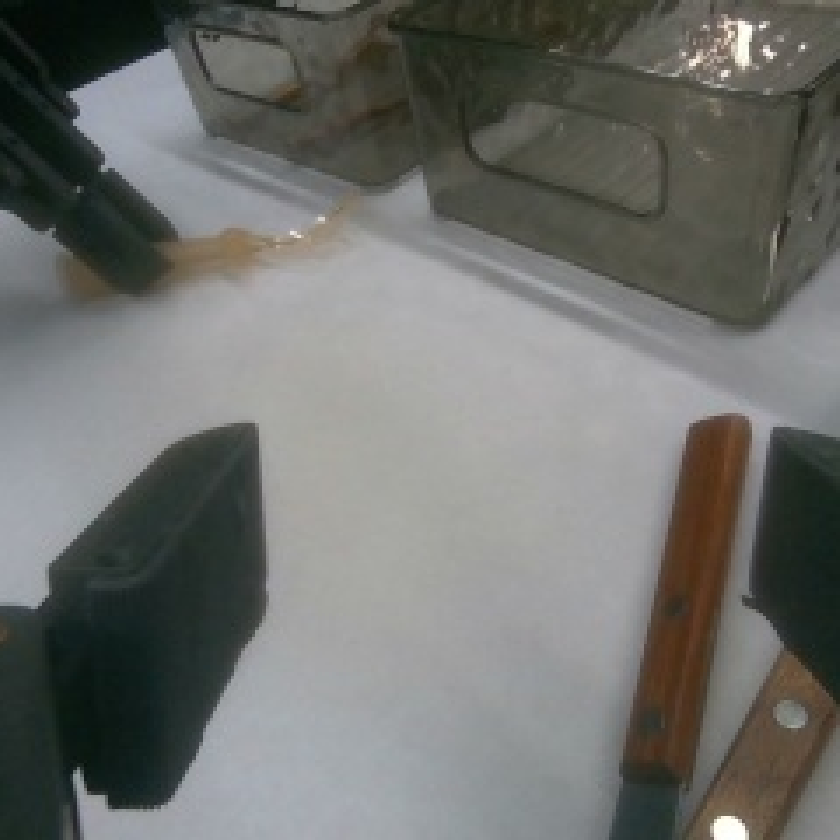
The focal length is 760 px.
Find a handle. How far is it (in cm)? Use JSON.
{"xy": [659, 750], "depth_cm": 14.5}
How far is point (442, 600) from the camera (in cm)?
19.2
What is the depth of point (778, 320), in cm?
24.3
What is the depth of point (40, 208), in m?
0.273
